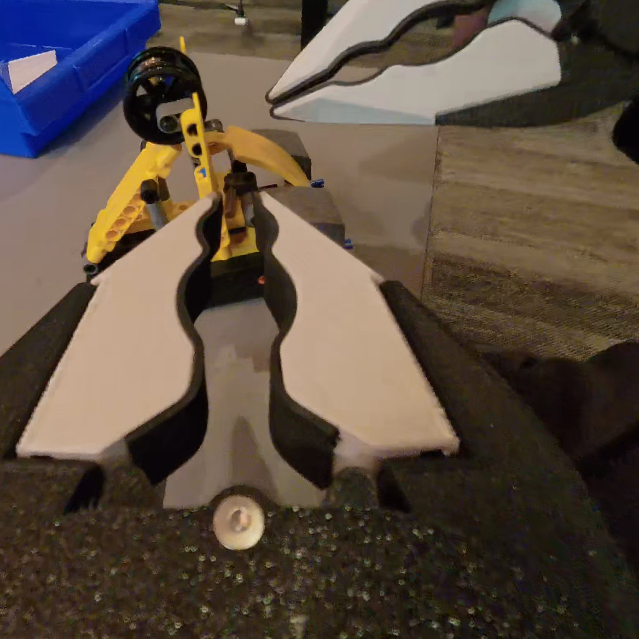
(1) camera to point (481, 83) distance pls
Give it in cm. Digits only.
Solution: 15.8
(2) So how far is point (190, 244) from point (155, 0)? Give it in cm. Digits only.
Solution: 38.5
(3) How far from point (129, 376) is point (384, 178)? Give it in cm. Digits only.
Solution: 25.4
(4) What's the camera depth reading for point (572, 338)? Give it in cm. Digits only.
Solution: 115.7
(5) What depth would a depth sensor at the camera report for point (10, 33)? Give it in cm. Digits only.
Solution: 38.1
(6) What depth would a depth sensor at the camera report for point (155, 0)? Give it in cm. Digits only.
Solution: 34.3
(7) Depth estimate for point (190, 244), please. Give it in cm. Digits only.
Solution: 10.2
(8) Tell me how far into the scene point (129, 376) sits, measured from the camera. Give it in cm. Digits only.
Solution: 7.3
